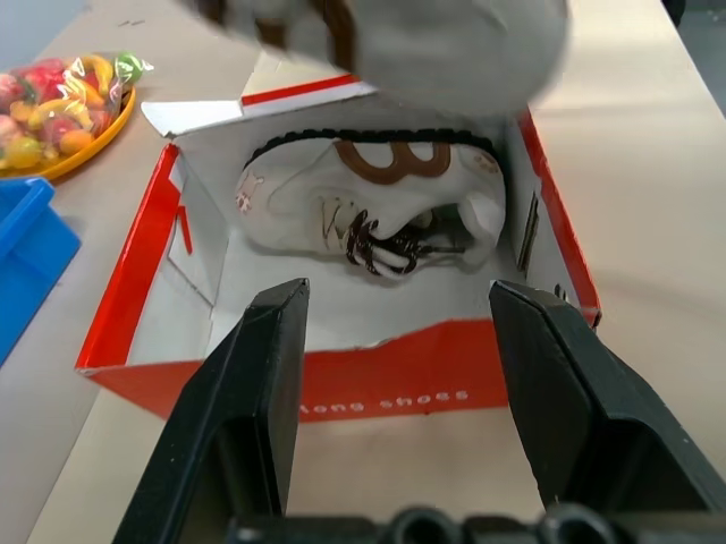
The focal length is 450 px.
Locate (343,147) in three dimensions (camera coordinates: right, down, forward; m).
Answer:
(-0.011, -0.069, 0.242)

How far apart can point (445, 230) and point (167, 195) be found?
0.15 meters

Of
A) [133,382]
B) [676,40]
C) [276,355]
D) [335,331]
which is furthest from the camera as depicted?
[676,40]

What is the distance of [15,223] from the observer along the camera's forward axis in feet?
0.93

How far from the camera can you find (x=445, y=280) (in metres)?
0.25

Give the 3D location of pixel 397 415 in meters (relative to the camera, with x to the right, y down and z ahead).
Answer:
(0.016, 0.067, 0.212)

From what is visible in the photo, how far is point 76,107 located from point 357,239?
33.2cm

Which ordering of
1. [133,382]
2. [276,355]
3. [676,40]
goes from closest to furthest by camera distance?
[276,355], [133,382], [676,40]

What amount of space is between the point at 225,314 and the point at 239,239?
56 millimetres

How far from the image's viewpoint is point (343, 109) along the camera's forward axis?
0.24 meters

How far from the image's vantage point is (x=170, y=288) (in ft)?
0.78

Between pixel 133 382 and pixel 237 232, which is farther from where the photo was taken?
pixel 237 232

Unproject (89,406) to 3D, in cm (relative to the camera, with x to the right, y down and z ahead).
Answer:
(-15.8, 7.6, 25.4)

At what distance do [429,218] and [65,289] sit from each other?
270 millimetres

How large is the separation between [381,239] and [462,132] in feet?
0.25

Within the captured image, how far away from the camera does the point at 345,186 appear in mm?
239

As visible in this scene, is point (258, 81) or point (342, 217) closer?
point (342, 217)

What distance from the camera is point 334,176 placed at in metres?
0.24

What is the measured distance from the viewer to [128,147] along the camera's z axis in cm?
41.9

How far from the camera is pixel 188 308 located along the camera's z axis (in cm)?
25.0

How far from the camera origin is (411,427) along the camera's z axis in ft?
0.68

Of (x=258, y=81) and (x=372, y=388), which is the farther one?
(x=258, y=81)

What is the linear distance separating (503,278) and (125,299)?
0.19 metres
